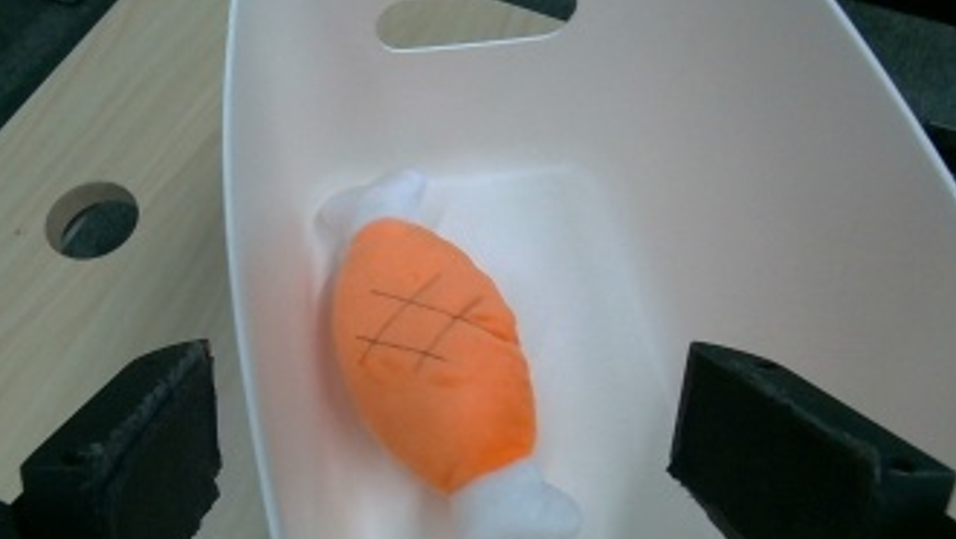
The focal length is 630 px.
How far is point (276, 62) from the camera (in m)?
0.239
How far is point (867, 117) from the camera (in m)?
0.185
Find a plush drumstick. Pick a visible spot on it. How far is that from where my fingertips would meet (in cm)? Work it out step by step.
Where the fingertips would meet: at (448, 375), depth ≈ 11.2 cm
Plush drumstick: at (430, 357), depth ≈ 24.0 cm
Forward = object depth - fingertip depth = 24.0 - 11.2 = 12.8 cm
Right of the fingertips ≈ 0.5 cm
Down from the fingertips ≈ 0.1 cm
Distance = sqrt(forward^2 + right^2 + down^2) = sqrt(12.8^2 + 0.5^2 + 0.1^2) = 12.8 cm
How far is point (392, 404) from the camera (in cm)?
24.1
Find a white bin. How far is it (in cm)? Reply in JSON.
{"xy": [696, 189], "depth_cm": 27.0}
